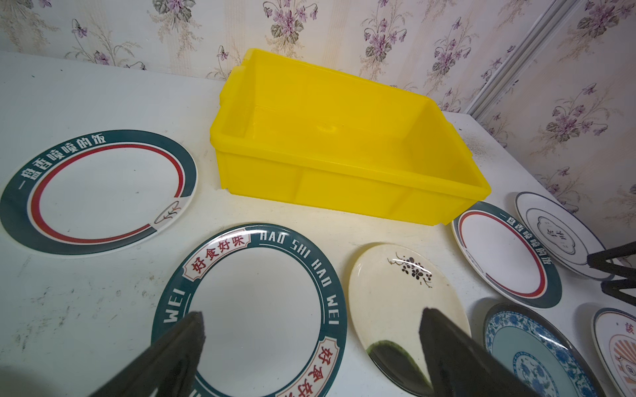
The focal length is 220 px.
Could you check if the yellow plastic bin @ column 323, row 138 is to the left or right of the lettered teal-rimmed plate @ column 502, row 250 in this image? left
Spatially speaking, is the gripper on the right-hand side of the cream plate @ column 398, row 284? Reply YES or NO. NO
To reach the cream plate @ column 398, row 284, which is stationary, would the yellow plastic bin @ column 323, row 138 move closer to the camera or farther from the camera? closer
